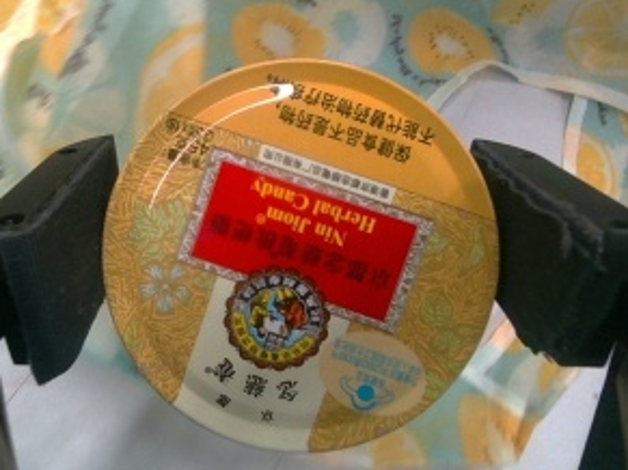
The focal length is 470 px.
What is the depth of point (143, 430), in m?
0.166
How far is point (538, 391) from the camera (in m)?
0.194
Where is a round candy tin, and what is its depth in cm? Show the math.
Location: (301, 233)
Edge pixels: (104, 255), (497, 255)
Size in the image = 497 - 104 = 393 px
True size ≈ 6.3 cm
Depth = focal length · true size / size in the image = 470 · 6.3 / 393 = 7.5 cm
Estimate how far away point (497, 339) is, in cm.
19.6
